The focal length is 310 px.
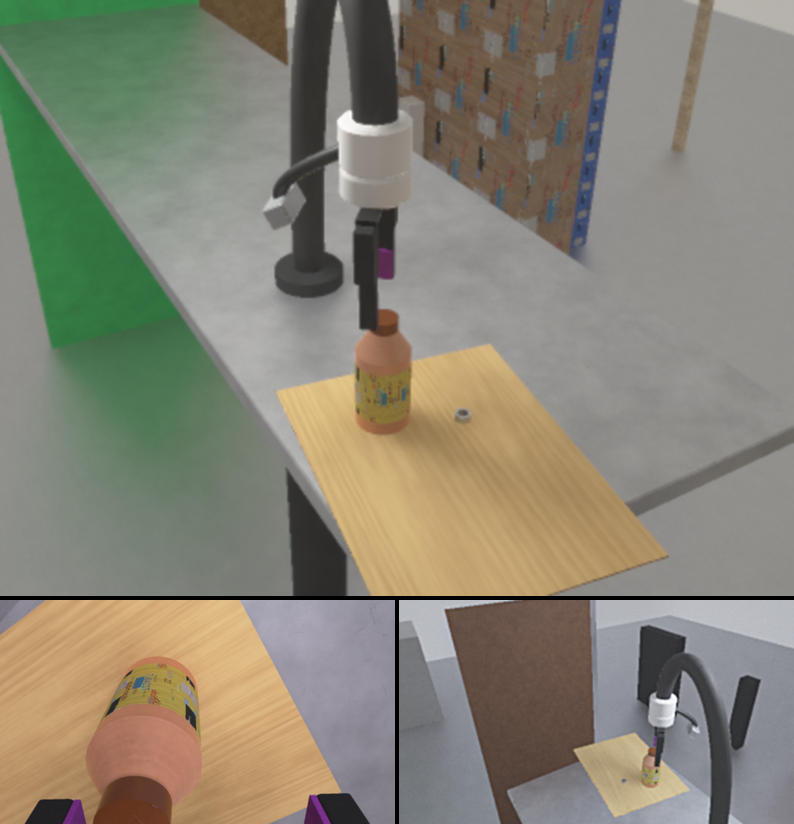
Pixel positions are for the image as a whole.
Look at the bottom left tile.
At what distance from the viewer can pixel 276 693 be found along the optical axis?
0.770 ft

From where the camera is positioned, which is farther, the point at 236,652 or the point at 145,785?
the point at 236,652

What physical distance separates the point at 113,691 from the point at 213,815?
0.15 m

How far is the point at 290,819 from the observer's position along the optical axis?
0.30 metres

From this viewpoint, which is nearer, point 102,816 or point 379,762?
point 102,816

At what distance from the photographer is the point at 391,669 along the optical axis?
230mm

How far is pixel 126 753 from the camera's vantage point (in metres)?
0.13

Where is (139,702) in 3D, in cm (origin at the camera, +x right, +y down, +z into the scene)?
(-2.9, -0.5, 15.4)

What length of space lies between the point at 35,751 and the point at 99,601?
0.441 feet

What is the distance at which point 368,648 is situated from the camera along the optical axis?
0.22 m

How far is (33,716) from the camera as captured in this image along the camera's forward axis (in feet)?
0.78

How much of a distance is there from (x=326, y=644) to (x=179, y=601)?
108mm

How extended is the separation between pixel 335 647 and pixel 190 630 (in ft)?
0.34

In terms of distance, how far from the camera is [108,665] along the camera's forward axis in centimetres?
22.1

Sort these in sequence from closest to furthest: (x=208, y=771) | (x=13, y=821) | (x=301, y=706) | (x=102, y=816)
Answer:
(x=102, y=816), (x=301, y=706), (x=208, y=771), (x=13, y=821)

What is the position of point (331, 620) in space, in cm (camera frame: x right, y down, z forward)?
(9.1, -6.3, 21.3)

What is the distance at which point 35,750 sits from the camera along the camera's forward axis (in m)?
0.25
